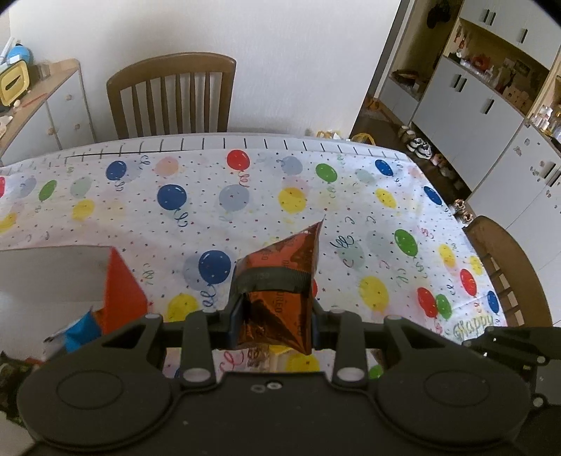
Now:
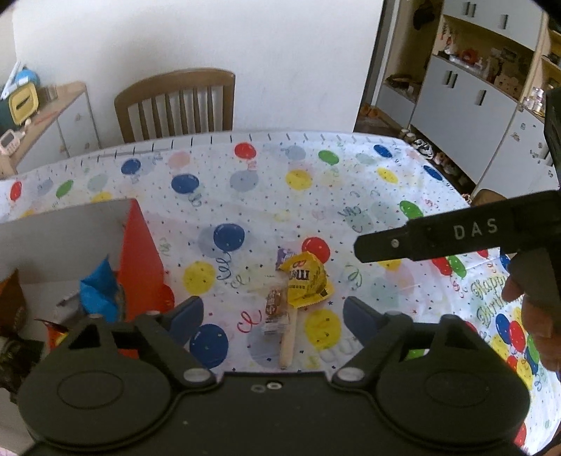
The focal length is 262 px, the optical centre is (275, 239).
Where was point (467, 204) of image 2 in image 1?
[463, 233]
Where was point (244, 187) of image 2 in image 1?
[234, 206]
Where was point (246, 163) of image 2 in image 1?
[238, 176]
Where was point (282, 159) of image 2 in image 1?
[277, 173]
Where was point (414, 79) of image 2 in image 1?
[421, 77]
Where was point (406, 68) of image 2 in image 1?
[414, 65]
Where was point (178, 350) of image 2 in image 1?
on the gripper
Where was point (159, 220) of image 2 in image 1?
[142, 242]
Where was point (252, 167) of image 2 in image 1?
[244, 181]
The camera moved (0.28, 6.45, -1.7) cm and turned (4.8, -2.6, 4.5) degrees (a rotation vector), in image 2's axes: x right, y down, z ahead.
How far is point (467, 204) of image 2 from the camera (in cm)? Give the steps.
In image 1: (463, 233)
Lens distortion: too large to triangulate
Depth ≈ 42.1 cm
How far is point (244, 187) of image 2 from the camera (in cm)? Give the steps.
In image 1: (234, 206)
Lens distortion: small
Without the rotation = (234, 206) rotated by (-4.8, 2.6, -4.5) degrees = (245, 231)
Shift in y = 231 − 187 = 44 px
Pixels from centre = 231 − 239 = -8 px
Depth = (focal length × move down − pixels from centre × move ahead) ÷ shift = (262 × 6.45 − (-8) × (-1.7)) ÷ 44 = (1689.9 − 13.6) ÷ 44 = 1676.3 ÷ 44 = 38.1 cm
